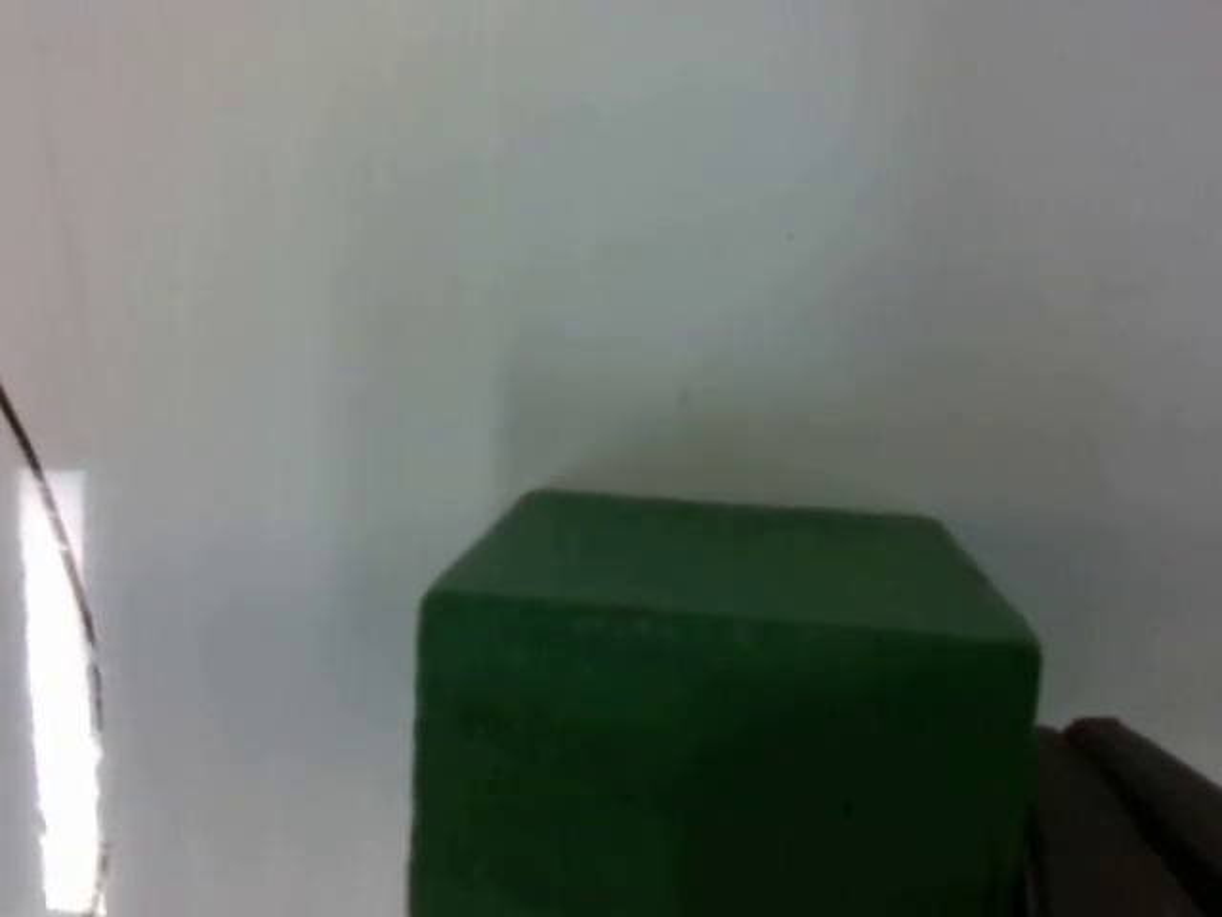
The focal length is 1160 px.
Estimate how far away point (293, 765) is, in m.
0.156
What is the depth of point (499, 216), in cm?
14.1
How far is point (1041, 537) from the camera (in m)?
0.137
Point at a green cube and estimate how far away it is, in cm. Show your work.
Position in the image: (694, 707)
Edges: (419, 703), (1033, 703)
Size in pixels = 1033 - 419 = 614 px
Physical size ≈ 5.0 cm
Depth = focal length · physical size / size in pixels = 1160 · 5.0 / 614 = 9.4 cm
